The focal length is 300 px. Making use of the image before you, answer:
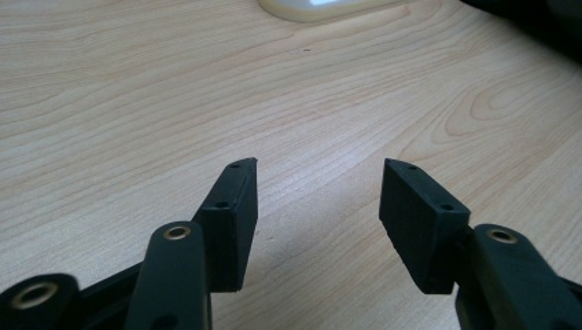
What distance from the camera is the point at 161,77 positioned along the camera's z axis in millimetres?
178

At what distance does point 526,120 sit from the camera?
0.671ft

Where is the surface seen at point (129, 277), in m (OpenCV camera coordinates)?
(-0.035, 0.024, 0.064)

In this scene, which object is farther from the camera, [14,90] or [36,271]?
[14,90]

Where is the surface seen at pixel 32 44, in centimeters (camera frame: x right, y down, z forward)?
(-15.6, -7.3, 17.9)

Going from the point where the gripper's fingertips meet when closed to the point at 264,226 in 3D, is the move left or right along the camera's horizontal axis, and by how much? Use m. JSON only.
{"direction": "left", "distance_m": 0.022}

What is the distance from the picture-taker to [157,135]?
15.3 centimetres

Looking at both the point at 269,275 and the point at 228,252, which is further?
the point at 269,275

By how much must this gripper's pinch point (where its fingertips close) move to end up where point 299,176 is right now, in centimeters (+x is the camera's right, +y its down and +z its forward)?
(-0.6, -0.1, 3.8)

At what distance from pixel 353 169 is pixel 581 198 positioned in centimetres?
13.3

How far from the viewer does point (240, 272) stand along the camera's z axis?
0.077 meters

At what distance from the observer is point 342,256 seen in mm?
129

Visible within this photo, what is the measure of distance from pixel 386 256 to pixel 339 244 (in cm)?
2.1

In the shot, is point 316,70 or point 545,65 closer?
point 316,70

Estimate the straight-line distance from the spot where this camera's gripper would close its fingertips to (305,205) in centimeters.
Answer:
3.1

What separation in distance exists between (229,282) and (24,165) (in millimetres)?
122

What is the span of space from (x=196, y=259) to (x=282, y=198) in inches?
3.30

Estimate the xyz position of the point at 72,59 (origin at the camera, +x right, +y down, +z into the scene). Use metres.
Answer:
(-0.130, -0.063, 0.176)

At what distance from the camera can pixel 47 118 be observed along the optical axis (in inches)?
5.84

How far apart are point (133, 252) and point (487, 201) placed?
173 mm

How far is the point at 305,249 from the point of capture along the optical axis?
5.05 inches

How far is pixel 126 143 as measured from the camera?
0.483 feet

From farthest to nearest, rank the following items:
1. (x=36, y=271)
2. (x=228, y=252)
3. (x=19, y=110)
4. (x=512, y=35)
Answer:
(x=512, y=35), (x=19, y=110), (x=36, y=271), (x=228, y=252)

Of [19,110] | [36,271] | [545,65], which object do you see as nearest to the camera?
[36,271]

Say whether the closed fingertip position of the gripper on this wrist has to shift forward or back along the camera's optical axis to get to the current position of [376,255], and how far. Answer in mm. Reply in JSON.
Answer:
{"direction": "forward", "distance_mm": 19}

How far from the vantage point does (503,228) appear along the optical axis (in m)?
0.068

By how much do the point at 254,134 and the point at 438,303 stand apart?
0.117m
